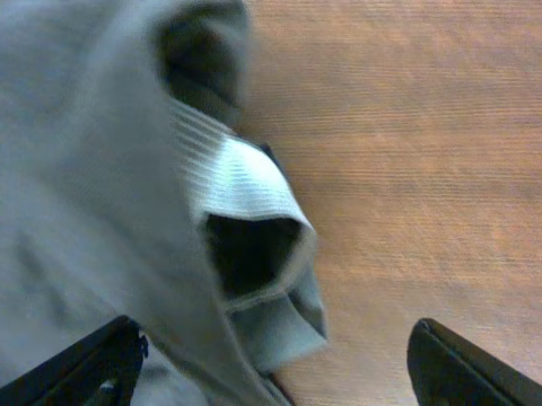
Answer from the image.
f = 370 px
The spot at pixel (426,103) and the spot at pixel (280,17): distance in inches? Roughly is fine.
Estimated: 3 inches.
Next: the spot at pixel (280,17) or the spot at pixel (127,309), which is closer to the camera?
The spot at pixel (127,309), I think.
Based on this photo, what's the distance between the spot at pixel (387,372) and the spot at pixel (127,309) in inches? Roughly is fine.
About 4 inches apart.
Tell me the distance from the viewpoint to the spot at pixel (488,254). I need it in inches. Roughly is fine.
I'd estimate 6 inches.
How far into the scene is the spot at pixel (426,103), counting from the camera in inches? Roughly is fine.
Estimated at 7 inches.
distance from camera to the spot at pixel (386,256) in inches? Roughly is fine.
Looks like 6 inches.
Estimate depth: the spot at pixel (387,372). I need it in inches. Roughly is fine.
It's about 6 inches away.
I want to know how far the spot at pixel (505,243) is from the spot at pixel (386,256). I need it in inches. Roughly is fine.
About 2 inches, straight-line.
